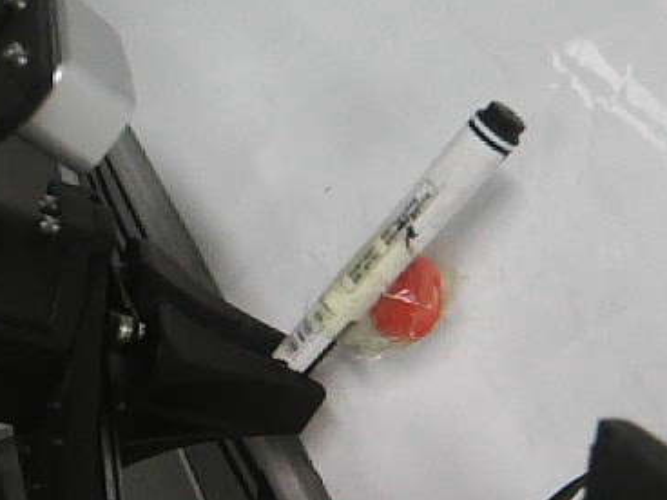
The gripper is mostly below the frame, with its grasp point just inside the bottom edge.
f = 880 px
How far must I translate sideways so my jaws align with the whiteboard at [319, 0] in meters? A rough figure will do.
Answer:
0.01 to the right
how far ahead along the gripper direction is the whiteboard
In meters, please. A rough figure will do. Digits only.
Answer:
0.27
My hand camera: how far up or down to the whiteboard from my aim in meters? A rough figure will do.
Answer:
0.04 up
